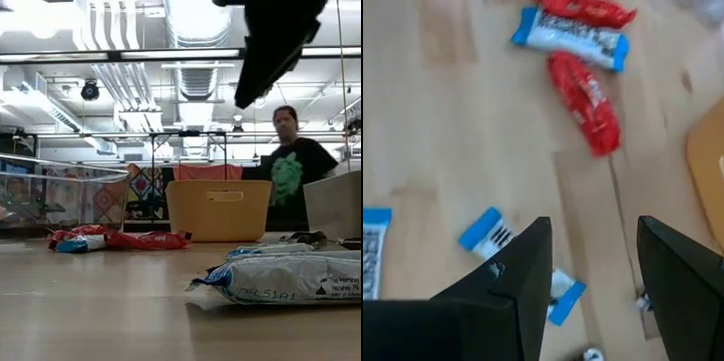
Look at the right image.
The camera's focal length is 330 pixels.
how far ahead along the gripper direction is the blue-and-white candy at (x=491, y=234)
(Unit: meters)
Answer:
Roughly 0.108 meters.
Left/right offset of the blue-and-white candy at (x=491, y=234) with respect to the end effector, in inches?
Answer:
Left: 2.7 inches.
